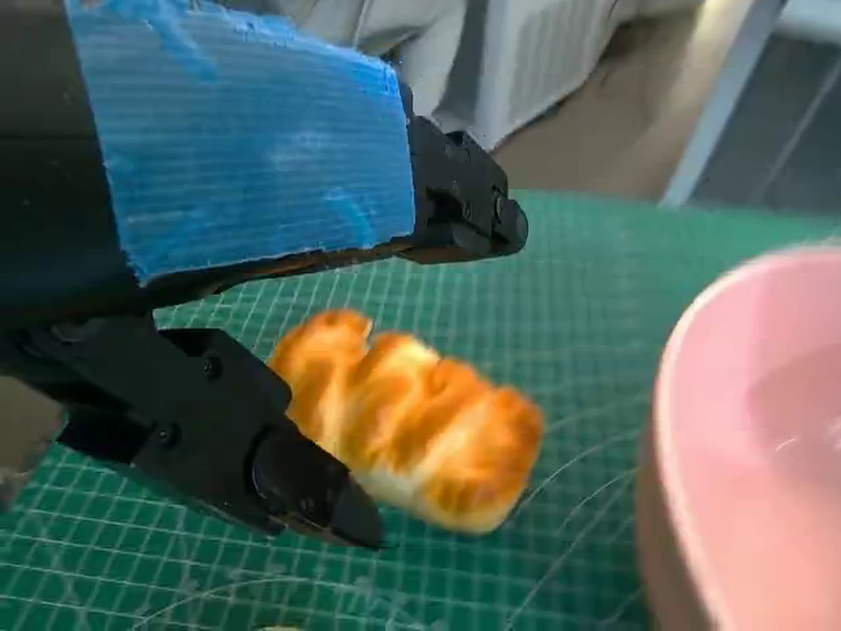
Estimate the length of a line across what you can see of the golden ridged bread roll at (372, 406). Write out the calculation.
Actual span ≈ 11.1 cm
Endpoints: (272, 356), (527, 484)
Apparent span = √((527 − 272)² + (484 − 356)²) = 285 px
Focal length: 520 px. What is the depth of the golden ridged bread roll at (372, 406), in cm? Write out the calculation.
Distance from the camera = focal length × actual span / apparent span = 520 × 11.1 / 285 = 20.3 cm
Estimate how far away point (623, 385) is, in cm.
24.9
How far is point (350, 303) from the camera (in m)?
0.28
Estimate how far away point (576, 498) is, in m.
0.21
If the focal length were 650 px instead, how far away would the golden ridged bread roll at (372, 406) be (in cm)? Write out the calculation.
Distance from the camera = focal length × actual span / apparent span = 650 × 11.1 / 285 = 25.3 cm
